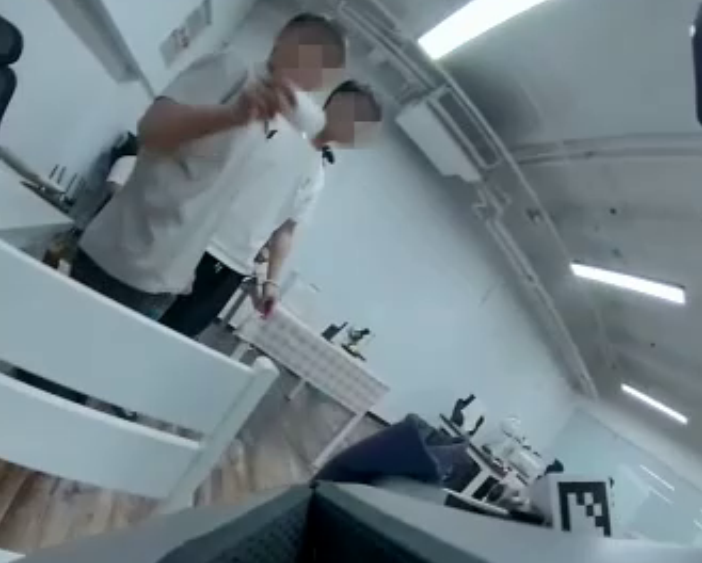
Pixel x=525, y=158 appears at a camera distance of 3.05 metres.
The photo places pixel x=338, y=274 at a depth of 3.42 metres.
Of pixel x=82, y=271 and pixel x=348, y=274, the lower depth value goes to pixel x=82, y=271.
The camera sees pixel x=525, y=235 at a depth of 3.88 metres.
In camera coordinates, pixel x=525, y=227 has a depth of 3.86 metres.
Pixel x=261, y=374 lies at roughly 0.36 metres from the camera.
